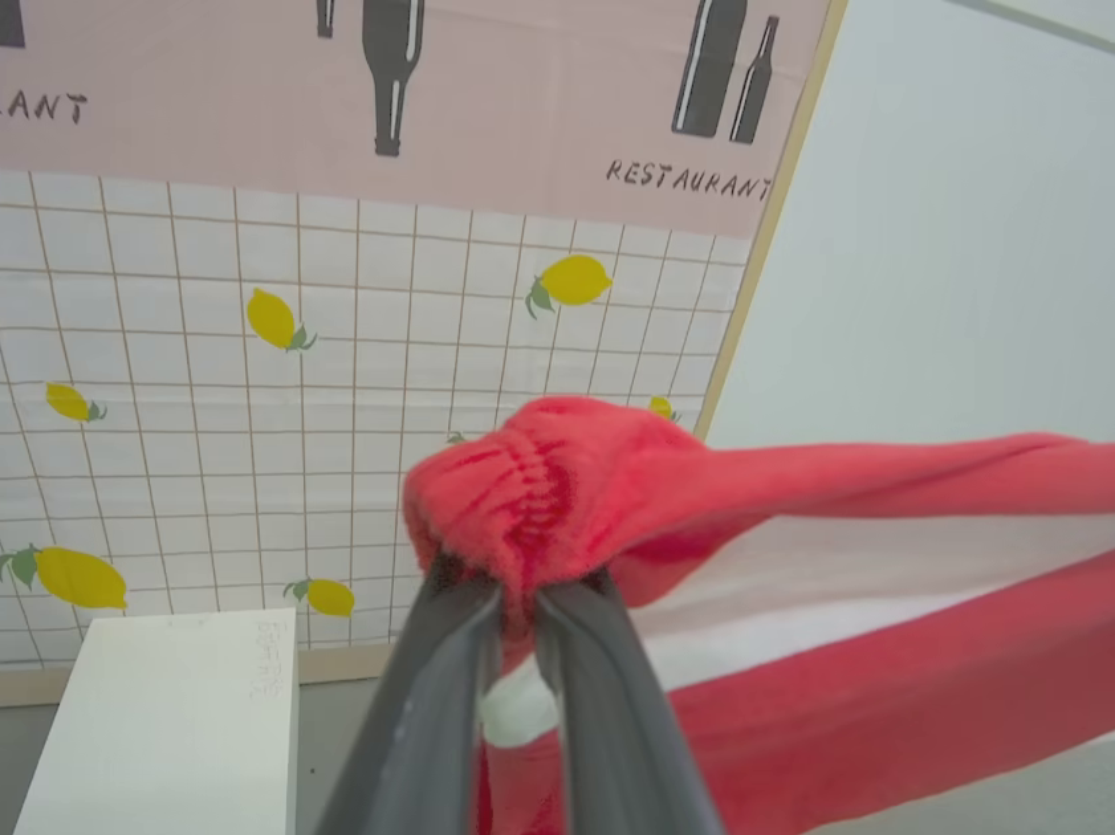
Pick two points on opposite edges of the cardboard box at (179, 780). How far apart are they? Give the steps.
Physical size ≈ 22.9 cm
Edge pixels: (32, 780), (293, 780)
Size in pixels = 293 - 32 = 261 px
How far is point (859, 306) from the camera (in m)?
0.93
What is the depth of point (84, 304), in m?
0.53
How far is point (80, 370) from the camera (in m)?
0.56
